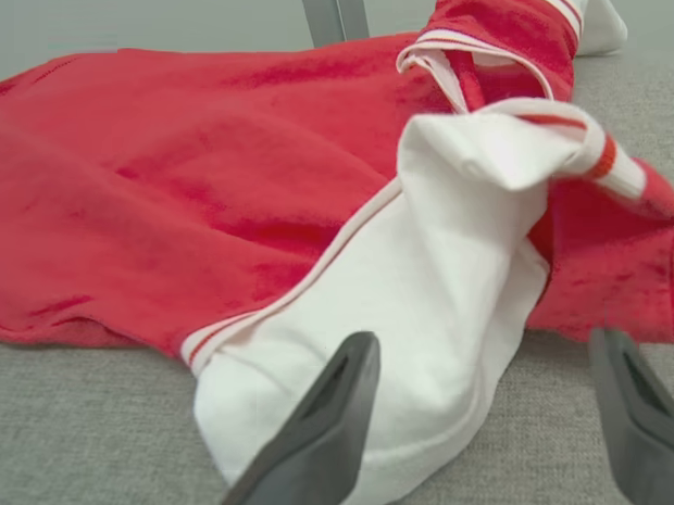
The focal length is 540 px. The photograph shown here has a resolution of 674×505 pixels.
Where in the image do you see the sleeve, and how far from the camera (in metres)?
[411, 315], 0.126 metres

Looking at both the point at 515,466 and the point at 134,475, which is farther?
the point at 134,475

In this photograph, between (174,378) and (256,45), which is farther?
(256,45)

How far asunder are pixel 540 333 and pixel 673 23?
58.0 centimetres

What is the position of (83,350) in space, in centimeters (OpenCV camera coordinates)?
(-8.1, 3.3, 19.6)

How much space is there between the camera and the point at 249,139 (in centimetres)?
23.6

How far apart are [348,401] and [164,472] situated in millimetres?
89

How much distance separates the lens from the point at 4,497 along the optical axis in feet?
0.53

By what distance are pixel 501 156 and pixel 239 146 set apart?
14.8cm

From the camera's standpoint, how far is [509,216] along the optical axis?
0.410 feet

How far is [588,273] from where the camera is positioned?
0.13 metres

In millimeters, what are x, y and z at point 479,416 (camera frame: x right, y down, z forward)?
(35, 42, 129)

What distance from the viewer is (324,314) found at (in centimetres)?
13.8

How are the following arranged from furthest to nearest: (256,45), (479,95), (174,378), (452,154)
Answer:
(256,45) > (479,95) > (174,378) > (452,154)

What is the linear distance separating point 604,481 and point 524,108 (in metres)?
0.09

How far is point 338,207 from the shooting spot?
0.20 m

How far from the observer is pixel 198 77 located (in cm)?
33.5

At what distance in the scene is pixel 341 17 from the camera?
680 mm
